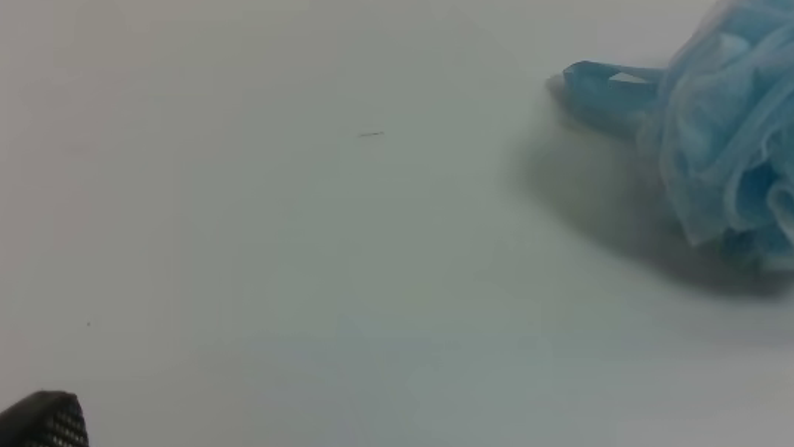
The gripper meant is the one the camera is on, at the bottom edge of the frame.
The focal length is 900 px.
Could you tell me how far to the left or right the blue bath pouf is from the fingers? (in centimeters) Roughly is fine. Right by 13 cm
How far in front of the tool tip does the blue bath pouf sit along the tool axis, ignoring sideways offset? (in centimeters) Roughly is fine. 23 cm
